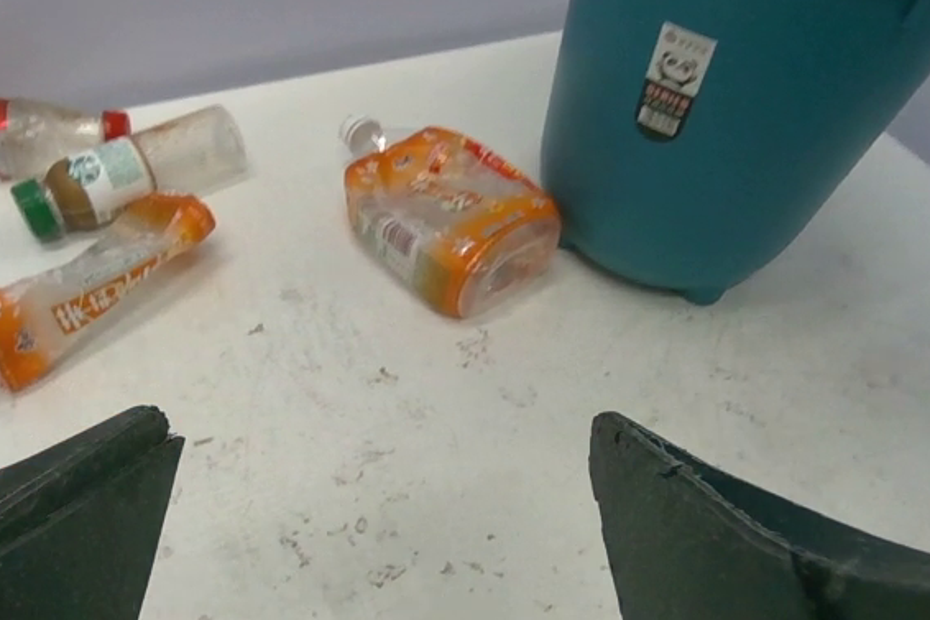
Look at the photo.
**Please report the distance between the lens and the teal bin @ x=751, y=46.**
roughly 14.1in

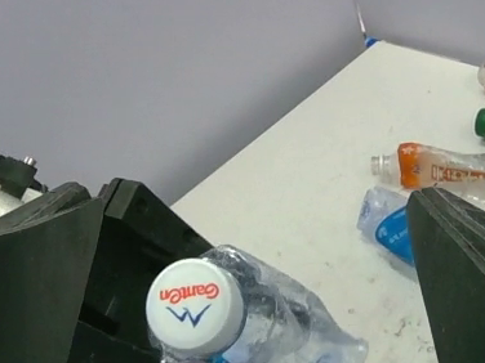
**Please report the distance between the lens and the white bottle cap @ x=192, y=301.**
roughly 7.5in

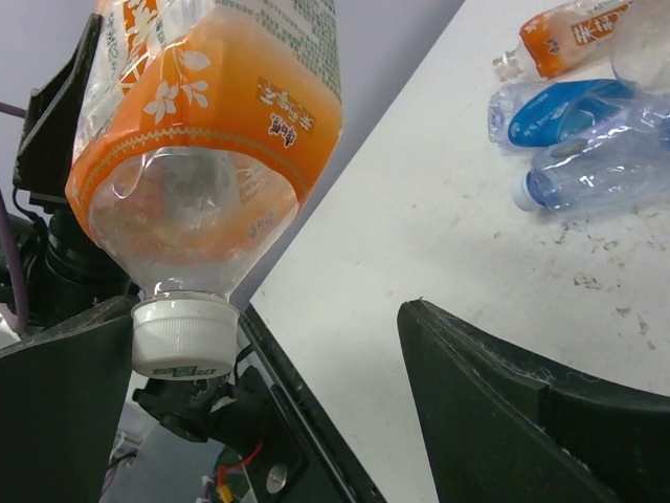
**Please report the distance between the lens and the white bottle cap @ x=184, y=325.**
roughly 4.8in

